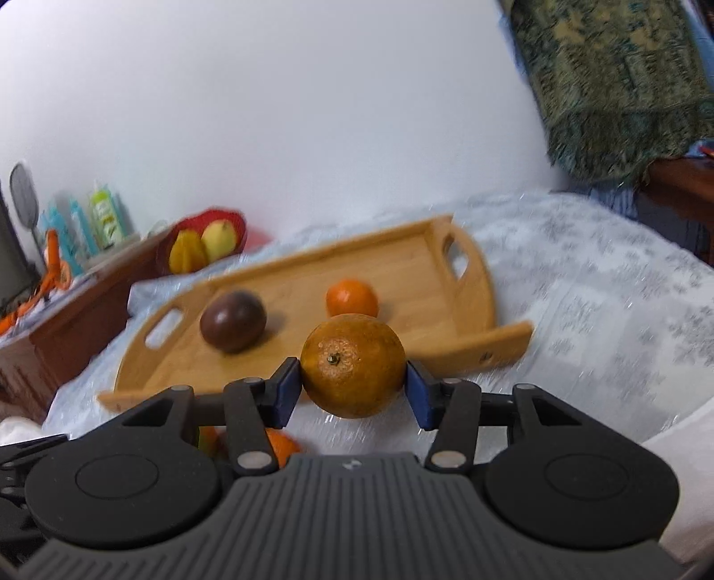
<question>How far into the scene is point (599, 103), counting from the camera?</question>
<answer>About 44 centimetres.</answer>
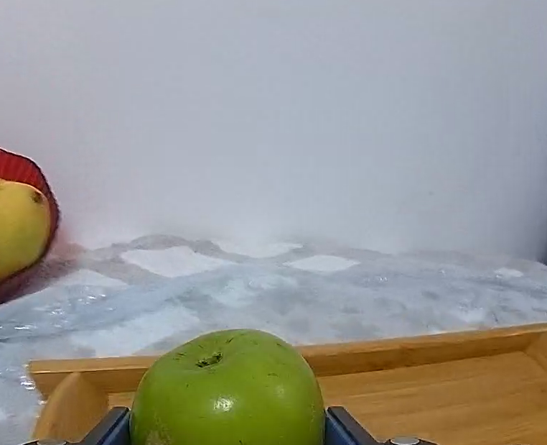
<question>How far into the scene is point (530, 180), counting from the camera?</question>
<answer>About 75 centimetres.</answer>
